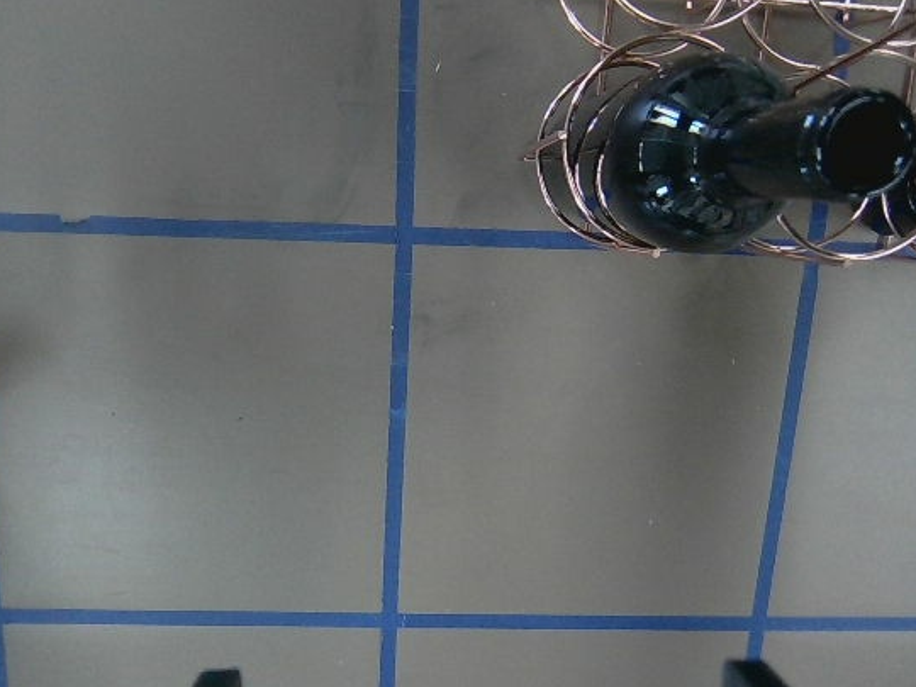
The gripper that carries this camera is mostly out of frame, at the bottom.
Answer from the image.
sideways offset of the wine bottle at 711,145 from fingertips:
3.3 inches to the right
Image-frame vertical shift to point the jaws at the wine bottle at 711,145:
Up
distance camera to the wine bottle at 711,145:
10.1 inches
